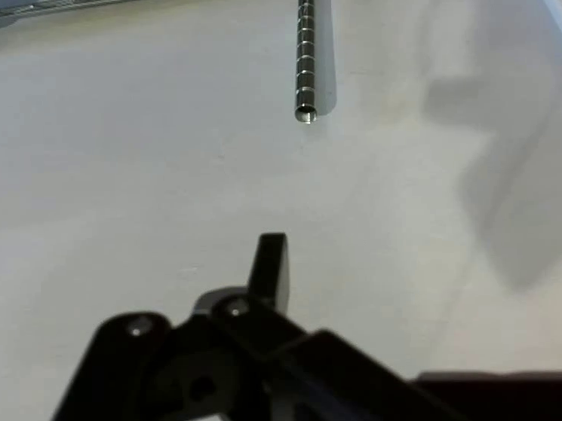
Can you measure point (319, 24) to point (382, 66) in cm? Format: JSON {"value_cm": 11.7}
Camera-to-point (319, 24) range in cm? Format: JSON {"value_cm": 66.4}
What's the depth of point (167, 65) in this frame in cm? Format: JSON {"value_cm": 67.7}
